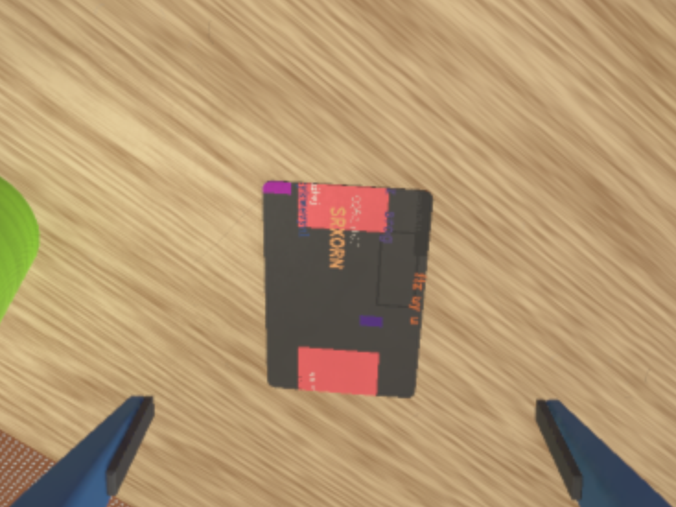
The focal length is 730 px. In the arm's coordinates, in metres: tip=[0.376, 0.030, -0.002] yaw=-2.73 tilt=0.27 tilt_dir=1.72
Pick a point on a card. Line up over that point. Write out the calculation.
Card: at (345, 286)
Where the gripper would land: (363, 232)
Gap right in the image ~ -0.005 m
Gap up in the image ~ -0.022 m
Image right, in the arm's axes = (cos(yaw), sin(yaw)) = (cos(-2.73), sin(-2.73)) = (-0.916, -0.400)
Image up, in the arm's axes = (-sin(yaw), cos(yaw)) = (0.400, -0.916)
Move = gap right * image right + gap up * image up = -0.005 * (-0.916, -0.400) + (-0.022) * (0.400, -0.916) = (-0.004, 0.022) m
Goal = tip + move = (0.376, 0.030) + (-0.004, 0.022) = (0.372, 0.052) m
Length of the move = sqrt((-0.004)**2 + 0.022**2) = 0.022 m
Lined up already (within 0.02 m)? 0.022 >= 0.02, so no
